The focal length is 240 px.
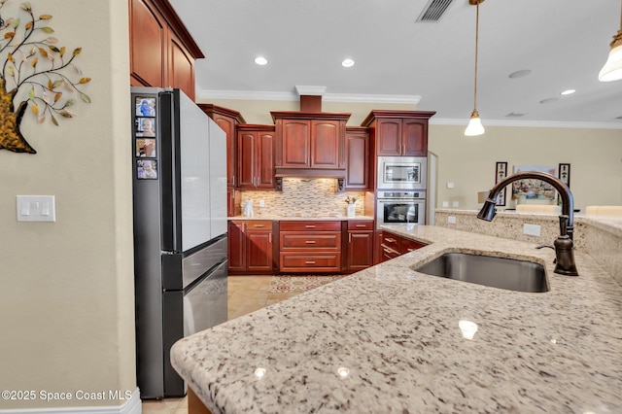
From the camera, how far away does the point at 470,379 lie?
334mm

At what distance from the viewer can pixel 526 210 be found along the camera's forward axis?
274cm

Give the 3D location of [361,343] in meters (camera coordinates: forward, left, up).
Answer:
(0.42, -0.09, -0.24)

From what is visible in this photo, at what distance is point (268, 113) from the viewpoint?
394 centimetres

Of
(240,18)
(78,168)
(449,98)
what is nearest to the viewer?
(78,168)

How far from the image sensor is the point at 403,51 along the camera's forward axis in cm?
275

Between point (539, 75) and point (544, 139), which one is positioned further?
point (544, 139)

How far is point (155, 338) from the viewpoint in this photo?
4.34 ft

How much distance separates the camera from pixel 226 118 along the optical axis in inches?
135

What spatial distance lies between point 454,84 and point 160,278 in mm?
4311

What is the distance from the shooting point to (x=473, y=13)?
2.16m

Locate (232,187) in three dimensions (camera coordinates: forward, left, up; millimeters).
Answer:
(3588, 1166, 297)

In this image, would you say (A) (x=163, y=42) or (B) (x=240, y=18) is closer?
(A) (x=163, y=42)

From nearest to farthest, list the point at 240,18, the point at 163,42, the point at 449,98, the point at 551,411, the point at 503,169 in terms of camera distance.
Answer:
the point at 551,411 < the point at 163,42 < the point at 240,18 < the point at 449,98 < the point at 503,169

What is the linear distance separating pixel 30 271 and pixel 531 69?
5.07 metres

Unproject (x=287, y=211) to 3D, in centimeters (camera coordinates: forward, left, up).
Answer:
(404, 40, -7)

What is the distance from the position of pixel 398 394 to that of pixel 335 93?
4.15 metres

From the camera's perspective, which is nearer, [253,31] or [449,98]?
[253,31]

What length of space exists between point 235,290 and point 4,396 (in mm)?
1926

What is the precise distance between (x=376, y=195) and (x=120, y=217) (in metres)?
2.97

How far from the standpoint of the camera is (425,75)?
3285 mm

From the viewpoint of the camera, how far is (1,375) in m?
1.13

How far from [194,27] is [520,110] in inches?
220
